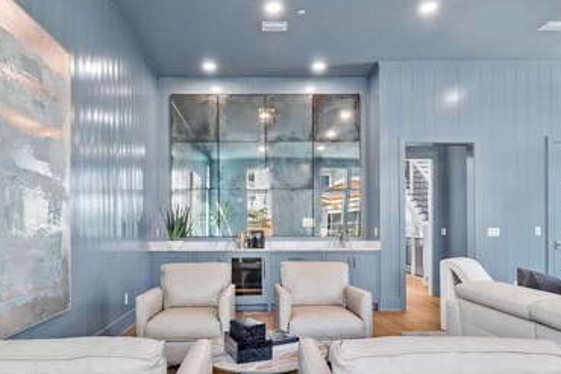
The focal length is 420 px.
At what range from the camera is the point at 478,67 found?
5.63 metres

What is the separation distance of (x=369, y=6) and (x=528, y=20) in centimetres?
172

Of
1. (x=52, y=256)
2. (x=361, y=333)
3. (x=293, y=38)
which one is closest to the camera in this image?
(x=52, y=256)

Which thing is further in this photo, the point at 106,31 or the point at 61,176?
the point at 106,31

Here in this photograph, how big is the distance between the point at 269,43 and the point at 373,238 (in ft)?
9.03

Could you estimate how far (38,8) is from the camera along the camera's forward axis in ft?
8.63

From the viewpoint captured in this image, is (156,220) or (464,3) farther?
(156,220)

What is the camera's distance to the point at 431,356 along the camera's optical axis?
1.14 m

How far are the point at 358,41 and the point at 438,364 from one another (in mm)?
4368

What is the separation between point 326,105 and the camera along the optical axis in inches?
238

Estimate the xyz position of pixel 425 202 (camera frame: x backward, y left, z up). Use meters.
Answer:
(-8.86, -2.99, -0.36)

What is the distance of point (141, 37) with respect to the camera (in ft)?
15.3

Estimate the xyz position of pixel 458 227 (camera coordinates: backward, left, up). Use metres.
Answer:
(-6.28, -2.62, -0.64)

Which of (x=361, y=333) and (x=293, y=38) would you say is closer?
(x=361, y=333)

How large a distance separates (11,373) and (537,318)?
2.12 metres

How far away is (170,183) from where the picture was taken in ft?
18.8

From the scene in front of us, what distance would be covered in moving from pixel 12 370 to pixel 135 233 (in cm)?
369

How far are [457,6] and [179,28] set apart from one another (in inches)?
107

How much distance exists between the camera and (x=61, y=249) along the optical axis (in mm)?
2593

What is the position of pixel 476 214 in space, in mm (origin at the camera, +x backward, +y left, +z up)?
(-5422, -2473, -377)

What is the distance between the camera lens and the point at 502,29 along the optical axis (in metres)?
4.77

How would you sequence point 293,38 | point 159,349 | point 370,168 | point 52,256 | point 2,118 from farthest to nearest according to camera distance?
point 370,168 > point 293,38 > point 52,256 > point 2,118 > point 159,349

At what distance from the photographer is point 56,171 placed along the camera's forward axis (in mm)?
2604
